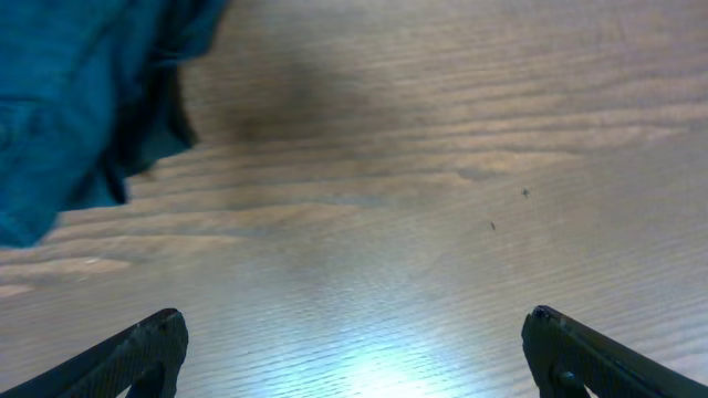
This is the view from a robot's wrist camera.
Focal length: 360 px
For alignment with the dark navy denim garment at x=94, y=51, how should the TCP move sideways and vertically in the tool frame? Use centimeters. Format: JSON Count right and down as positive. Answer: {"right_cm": -12, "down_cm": -6}
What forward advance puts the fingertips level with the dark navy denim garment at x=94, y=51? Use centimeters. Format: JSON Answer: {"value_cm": 10}
